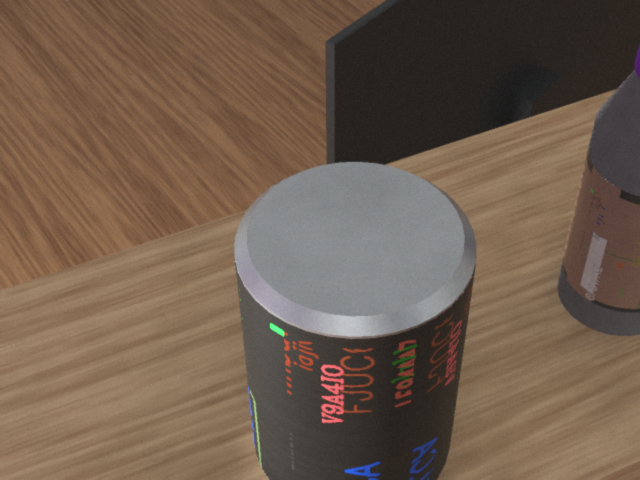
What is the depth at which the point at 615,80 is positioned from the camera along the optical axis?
116.8cm

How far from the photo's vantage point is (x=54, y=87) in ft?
4.665

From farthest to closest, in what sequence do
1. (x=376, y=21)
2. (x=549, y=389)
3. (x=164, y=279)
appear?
1. (x=376, y=21)
2. (x=164, y=279)
3. (x=549, y=389)

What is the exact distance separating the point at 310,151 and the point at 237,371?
0.927 m

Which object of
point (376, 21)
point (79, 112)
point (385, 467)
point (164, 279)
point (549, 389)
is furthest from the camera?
point (79, 112)

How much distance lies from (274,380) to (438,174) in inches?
8.04

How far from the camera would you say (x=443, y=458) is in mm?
361

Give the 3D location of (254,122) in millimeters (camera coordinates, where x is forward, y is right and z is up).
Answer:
(1361, -89, 159)

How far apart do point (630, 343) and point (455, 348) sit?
5.24 inches

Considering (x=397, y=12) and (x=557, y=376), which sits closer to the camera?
(x=557, y=376)

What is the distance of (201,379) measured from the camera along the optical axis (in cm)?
40.4

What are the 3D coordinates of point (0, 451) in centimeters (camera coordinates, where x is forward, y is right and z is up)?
(38.1, -12.1, -8.0)

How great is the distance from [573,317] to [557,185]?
8.3 centimetres

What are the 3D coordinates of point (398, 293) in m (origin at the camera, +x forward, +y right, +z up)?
(0.288, 0.022, -0.015)

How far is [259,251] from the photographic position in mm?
300

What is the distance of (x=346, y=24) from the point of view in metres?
1.524

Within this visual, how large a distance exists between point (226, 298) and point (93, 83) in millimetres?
1062

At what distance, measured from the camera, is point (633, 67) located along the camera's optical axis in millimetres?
1197

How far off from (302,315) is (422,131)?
57.6cm

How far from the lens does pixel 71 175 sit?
1290 millimetres

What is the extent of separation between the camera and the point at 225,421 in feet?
1.277

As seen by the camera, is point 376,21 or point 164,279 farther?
point 376,21
